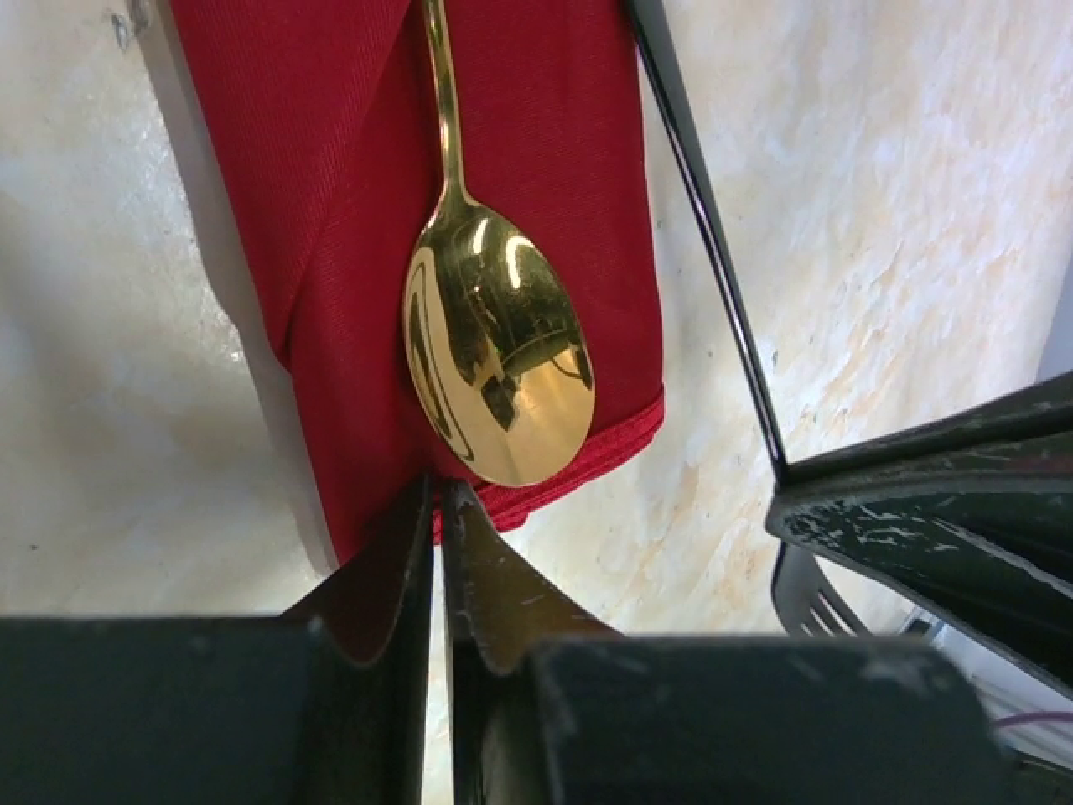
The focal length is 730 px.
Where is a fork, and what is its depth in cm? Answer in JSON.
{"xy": [813, 612], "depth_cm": 19.7}
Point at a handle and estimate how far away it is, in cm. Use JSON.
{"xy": [694, 180], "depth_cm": 18.8}
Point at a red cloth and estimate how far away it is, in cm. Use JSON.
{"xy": [309, 71], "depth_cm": 10.3}
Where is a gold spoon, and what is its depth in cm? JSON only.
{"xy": [497, 356], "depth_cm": 12.8}
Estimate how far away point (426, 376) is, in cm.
13.0
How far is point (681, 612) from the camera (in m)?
0.27
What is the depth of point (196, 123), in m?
0.11
